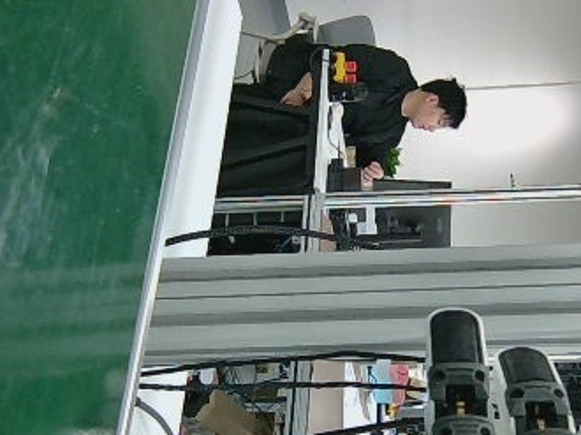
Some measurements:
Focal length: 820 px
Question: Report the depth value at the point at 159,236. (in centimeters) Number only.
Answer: 36.5

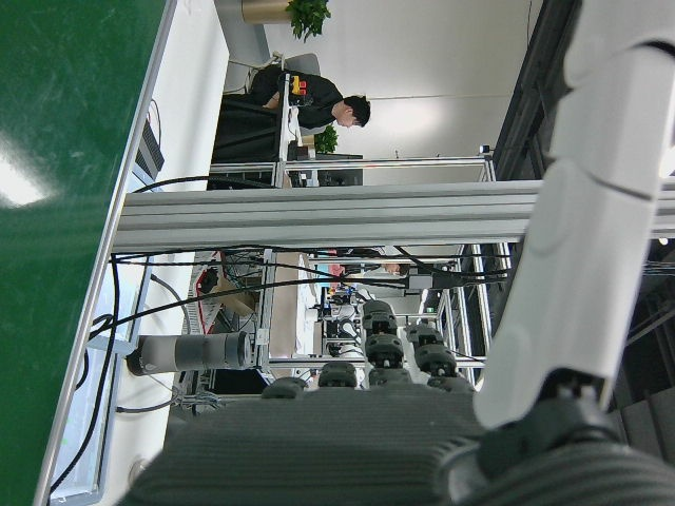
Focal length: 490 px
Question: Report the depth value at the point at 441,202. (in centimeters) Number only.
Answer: 47.6

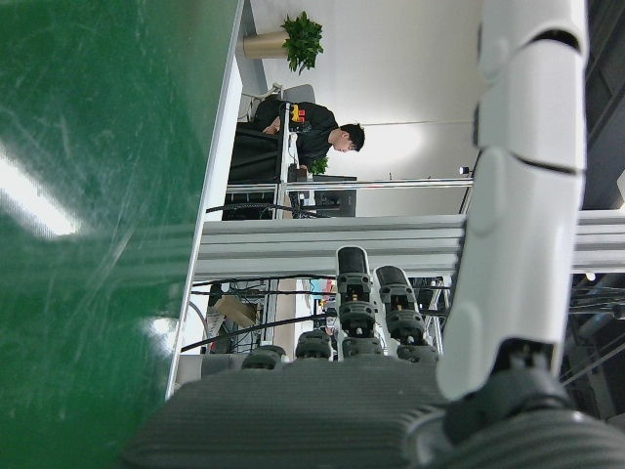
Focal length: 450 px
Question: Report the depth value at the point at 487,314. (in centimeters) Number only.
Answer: 6.8

